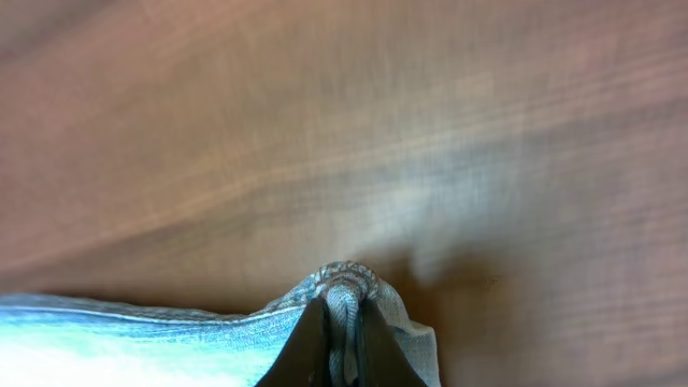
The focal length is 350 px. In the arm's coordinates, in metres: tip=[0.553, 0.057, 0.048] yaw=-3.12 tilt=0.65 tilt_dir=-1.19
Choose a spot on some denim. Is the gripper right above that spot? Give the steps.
Denim: pixel (77, 342)
Where the gripper would land: (374, 296)
Error right in the image ≈ -0.161 m
Error up in the image ≈ -0.030 m
Image right, in the arm's axes = (cos(yaw), sin(yaw)) = (cos(-3.12), sin(-3.12)) = (-1.000, -0.022)
Image up, in the arm's axes = (-sin(yaw), cos(yaw)) = (0.022, -1.000)
Move = error right × image right + error up × image up = -0.161 × (-1.000, -0.022) + (-0.030) × (0.022, -1.000) = (0.160, 0.034) m
Target = tip + move = (0.553, 0.057) + (0.160, 0.034) = (0.713, 0.091) m
Length of the move = √(0.160² + 0.034²) = 0.164 m
Lined up (within 0.02 m)? 0.164 ≥ 0.02, so no
